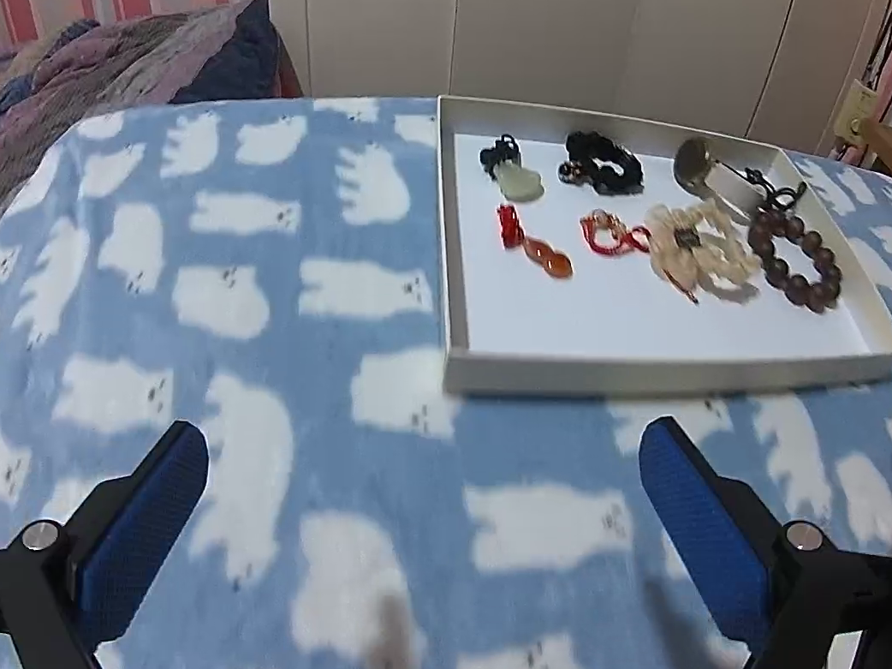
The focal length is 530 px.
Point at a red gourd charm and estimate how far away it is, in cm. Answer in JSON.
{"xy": [541, 251], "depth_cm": 31.5}
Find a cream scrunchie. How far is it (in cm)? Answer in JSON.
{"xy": [699, 251], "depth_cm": 30.7}
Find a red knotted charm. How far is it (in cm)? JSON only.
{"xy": [609, 234], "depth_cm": 34.2}
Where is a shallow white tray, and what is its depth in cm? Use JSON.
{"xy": [669, 371], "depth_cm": 23.8}
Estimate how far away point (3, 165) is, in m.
0.726
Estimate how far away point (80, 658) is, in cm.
4.0
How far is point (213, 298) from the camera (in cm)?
28.1
